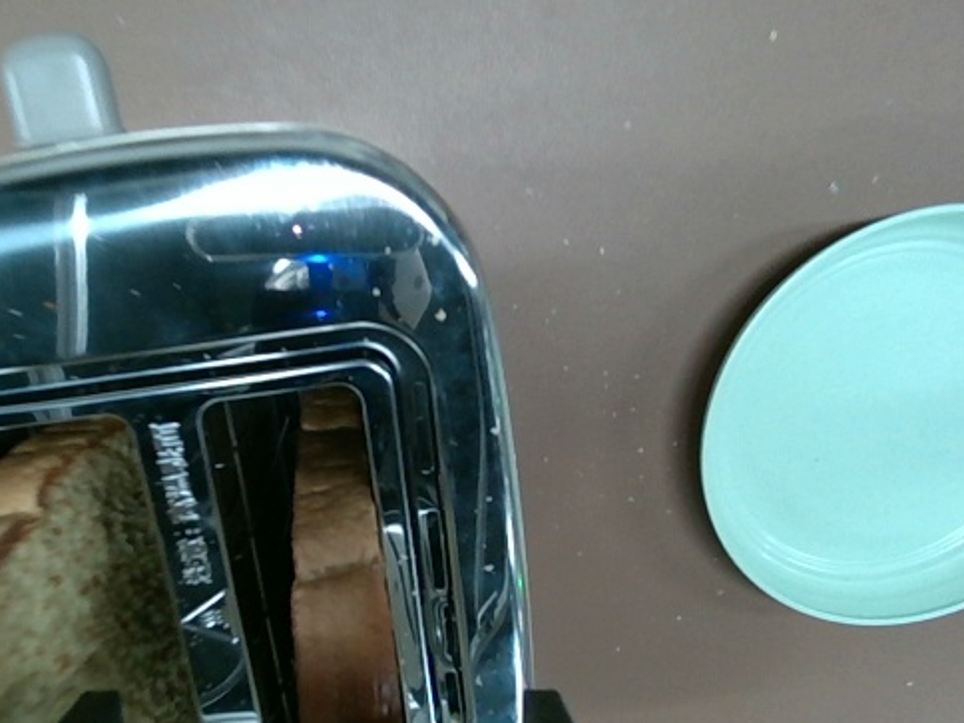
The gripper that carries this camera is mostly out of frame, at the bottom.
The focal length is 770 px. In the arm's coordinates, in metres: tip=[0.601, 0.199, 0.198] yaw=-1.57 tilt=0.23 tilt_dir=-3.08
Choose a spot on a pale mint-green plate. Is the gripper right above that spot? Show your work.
Pale mint-green plate: pixel (873, 417)
Spot straight below the gripper: (322, 714)
Gap right in the image ≈ 0.251 m
Gap up in the image ≈ -0.004 m
Image right, in the arm's axes = (cos(yaw), sin(yaw)) = (cos(-1.57), sin(-1.57)) = (0.001, -1.000)
Image up, in the arm's axes = (-sin(yaw), cos(yaw)) = (1.000, 0.001)
Move = gap right × image right + gap up × image up = 0.251 × (0.001, -1.000) + (-0.004) × (1.000, 0.001) = (-0.004, -0.251) m
New position = tip + move = (0.601, 0.199) + (-0.004, -0.251) = (0.597, -0.052) m
Distance to move = √((-0.004)² + (-0.251)²) = 0.251 m
Lined up (within 0.02 m)? 0.251 ≥ 0.02, so no
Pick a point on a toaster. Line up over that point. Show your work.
Toaster: pixel (168, 236)
Spot straight below the gripper: (322, 714)
Gap right in the image ≈ -0.028 m
Gap up in the image ≈ 0.098 m
Image right, in the arm's axes = (cos(yaw), sin(yaw)) = (cos(-1.57), sin(-1.57)) = (0.001, -1.000)
Image up, in the arm's axes = (-sin(yaw), cos(yaw)) = (1.000, 0.001)
Move = gap right × image right + gap up × image up = -0.028 × (0.001, -1.000) + 0.098 × (1.000, 0.001) = (0.098, 0.028) m
New position = tip + move = (0.601, 0.199) + (0.098, 0.028) = (0.699, 0.227) m
Distance to move = √(0.098² + 0.028²) = 0.102 m
Lined up before the move (within 0.02 m)? 0.102 ≥ 0.02, so no
